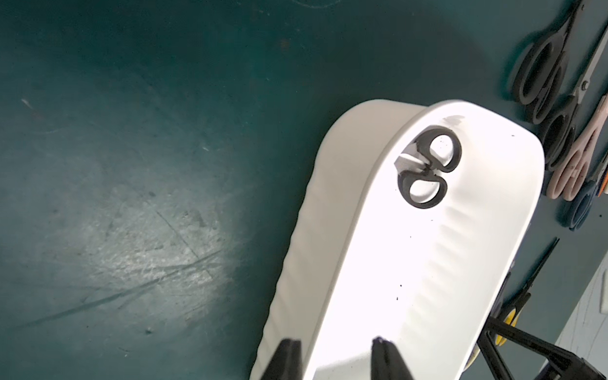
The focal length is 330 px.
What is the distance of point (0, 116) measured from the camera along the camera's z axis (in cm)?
12.6

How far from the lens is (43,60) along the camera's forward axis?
125 mm

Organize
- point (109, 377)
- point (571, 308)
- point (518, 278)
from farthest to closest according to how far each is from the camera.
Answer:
point (571, 308) > point (518, 278) > point (109, 377)

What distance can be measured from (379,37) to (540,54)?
7.12 inches

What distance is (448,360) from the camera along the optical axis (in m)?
0.246

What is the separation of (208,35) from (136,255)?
101mm

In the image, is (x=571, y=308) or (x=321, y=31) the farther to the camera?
(x=571, y=308)

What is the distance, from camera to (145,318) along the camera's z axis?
0.594 feet

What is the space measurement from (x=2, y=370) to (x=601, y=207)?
71.1 cm

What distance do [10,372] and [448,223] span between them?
26.6cm

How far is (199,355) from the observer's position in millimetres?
207

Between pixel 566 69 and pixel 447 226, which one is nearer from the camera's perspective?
pixel 447 226

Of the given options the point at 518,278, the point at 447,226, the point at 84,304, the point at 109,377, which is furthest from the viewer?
the point at 518,278

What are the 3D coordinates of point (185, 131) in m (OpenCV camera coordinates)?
(-0.053, -0.025, 0.155)

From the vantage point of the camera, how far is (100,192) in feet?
0.490

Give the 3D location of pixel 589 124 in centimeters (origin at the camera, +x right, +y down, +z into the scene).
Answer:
(34.3, -7.3, 35.3)

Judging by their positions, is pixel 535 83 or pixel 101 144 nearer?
pixel 101 144

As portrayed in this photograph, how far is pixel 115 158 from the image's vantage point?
0.482 feet

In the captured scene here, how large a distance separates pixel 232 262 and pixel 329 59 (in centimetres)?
11.9

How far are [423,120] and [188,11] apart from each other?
0.106 m

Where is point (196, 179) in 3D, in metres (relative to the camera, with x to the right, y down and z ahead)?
(-0.051, -0.005, 0.166)

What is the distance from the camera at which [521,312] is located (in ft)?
1.538

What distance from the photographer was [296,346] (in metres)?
0.096
